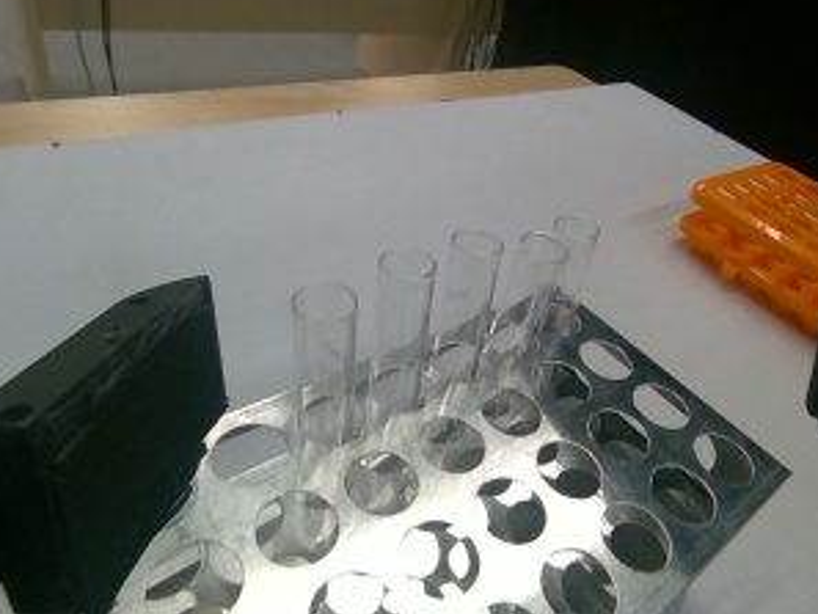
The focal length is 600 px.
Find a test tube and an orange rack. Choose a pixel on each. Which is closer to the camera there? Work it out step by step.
Test tube: at (475, 249), depth ≈ 17.1 cm
Orange rack: at (786, 238), depth ≈ 37.1 cm
Comparison: 17.1 < 37.1
Closer: test tube
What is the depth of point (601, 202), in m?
0.462
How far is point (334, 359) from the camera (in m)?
0.148
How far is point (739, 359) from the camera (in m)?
0.347
